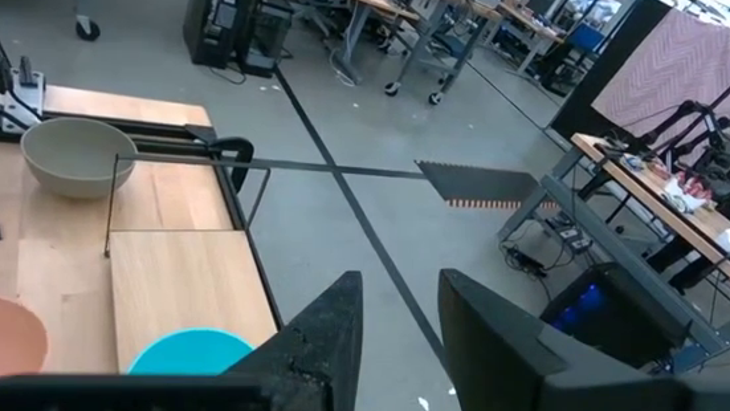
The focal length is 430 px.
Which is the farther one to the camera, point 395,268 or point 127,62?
point 127,62

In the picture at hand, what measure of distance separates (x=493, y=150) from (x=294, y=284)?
280.7cm

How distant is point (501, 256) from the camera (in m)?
2.735

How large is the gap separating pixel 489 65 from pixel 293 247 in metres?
5.437

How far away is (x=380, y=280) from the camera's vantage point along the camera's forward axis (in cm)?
210.8

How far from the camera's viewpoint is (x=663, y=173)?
248.8 centimetres

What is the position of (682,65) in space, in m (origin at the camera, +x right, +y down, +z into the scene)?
(2.887, -1.269, 3.935)

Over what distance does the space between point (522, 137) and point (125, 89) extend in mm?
3895

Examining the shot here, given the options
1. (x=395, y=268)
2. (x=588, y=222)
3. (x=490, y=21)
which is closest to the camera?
(x=395, y=268)

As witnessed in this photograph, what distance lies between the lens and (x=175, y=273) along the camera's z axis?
58.5 centimetres

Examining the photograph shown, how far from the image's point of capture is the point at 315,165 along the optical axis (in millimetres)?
2621

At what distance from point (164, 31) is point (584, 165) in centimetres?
308.7

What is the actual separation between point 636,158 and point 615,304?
0.949 metres

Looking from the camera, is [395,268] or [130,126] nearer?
[130,126]

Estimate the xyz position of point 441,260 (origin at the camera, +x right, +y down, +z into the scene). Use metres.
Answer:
(0.435, 0.314, 2.444)

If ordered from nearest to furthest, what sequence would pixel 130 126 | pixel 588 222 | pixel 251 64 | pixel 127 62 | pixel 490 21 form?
pixel 130 126
pixel 588 222
pixel 127 62
pixel 251 64
pixel 490 21

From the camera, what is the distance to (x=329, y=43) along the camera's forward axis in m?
4.301

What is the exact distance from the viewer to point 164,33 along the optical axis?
10.063ft

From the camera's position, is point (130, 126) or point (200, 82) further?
point (200, 82)

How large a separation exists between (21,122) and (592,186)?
9.447 ft

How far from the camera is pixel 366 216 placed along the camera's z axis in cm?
244.4

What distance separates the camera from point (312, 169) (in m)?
2.573

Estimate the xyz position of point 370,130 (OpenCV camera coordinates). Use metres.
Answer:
(0.037, -0.569, 3.284)
